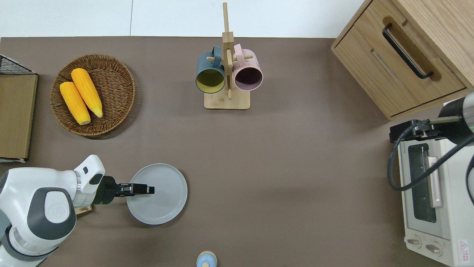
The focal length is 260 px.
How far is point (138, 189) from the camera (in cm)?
69.8
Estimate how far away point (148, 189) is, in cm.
75.3
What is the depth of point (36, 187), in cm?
52.3
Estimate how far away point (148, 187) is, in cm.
75.4
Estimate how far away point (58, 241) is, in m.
0.511
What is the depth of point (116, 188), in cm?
67.5
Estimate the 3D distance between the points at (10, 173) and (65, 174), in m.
0.097
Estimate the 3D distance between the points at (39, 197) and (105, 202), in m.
0.176
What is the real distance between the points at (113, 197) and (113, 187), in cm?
2.5
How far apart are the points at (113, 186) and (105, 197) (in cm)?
3.4
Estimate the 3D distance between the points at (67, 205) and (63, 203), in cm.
1.0
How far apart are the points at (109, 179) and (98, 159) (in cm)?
7.2
